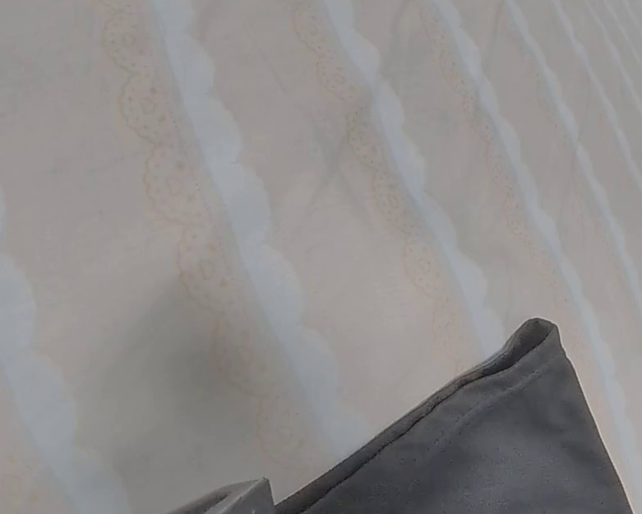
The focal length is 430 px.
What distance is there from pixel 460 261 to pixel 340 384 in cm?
7.7

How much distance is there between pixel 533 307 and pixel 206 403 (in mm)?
155

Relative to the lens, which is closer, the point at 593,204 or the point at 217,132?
the point at 217,132

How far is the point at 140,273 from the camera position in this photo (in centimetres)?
13.1

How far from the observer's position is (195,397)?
0.128 meters

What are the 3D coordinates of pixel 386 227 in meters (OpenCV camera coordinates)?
(0.026, -0.012, 0.170)

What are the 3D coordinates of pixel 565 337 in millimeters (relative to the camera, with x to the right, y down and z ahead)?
(128, 43, 198)

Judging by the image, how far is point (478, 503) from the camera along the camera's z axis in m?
0.149

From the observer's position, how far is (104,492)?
11.1 cm

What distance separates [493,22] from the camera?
0.242 m

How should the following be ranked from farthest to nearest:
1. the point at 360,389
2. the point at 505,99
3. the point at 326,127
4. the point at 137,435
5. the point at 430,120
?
the point at 505,99
the point at 430,120
the point at 326,127
the point at 360,389
the point at 137,435

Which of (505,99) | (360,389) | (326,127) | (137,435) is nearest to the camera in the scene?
(137,435)

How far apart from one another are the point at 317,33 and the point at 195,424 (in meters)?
0.159

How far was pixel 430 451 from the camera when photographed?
0.489 ft

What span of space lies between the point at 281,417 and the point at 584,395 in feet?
0.514

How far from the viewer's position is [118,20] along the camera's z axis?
5.70 inches

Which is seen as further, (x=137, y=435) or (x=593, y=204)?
(x=593, y=204)

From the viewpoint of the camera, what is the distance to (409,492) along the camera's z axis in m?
0.141

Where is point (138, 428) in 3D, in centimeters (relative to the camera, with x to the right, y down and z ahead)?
(-5.5, 4.7, 12.0)

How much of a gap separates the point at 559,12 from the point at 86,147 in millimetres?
351

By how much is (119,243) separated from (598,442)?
23.5cm

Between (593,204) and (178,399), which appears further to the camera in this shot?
(593,204)

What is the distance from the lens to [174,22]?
154 millimetres
